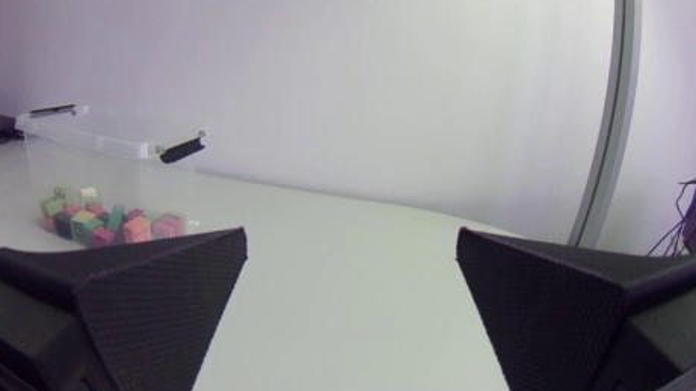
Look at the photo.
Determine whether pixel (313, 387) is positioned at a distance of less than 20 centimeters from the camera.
No.

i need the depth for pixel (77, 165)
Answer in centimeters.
Approximately 33.3 centimeters.

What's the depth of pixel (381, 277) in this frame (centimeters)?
Approximately 50.0 centimeters.

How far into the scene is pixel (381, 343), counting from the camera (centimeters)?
Approximately 36.2 centimeters.

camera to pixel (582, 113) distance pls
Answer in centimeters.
Approximately 76.4 centimeters.

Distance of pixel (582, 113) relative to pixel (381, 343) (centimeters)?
Approximately 81.7 centimeters.

